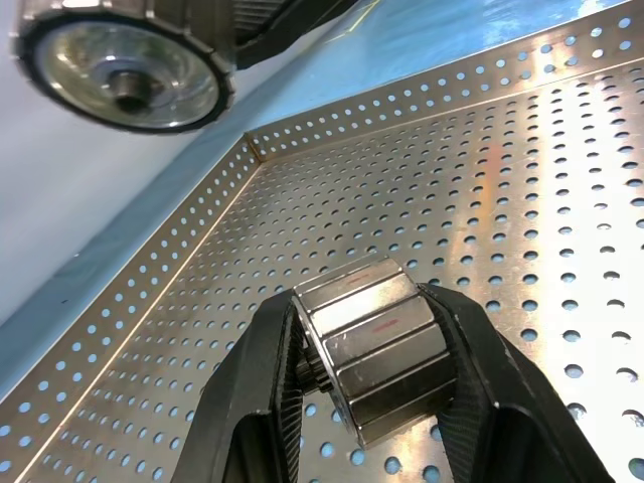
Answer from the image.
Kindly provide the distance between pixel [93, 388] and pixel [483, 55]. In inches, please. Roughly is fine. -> 15
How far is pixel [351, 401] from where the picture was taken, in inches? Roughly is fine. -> 3
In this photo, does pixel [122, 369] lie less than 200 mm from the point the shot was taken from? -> No
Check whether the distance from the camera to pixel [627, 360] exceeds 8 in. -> No
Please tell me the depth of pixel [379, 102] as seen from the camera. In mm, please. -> 365
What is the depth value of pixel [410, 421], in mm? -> 76
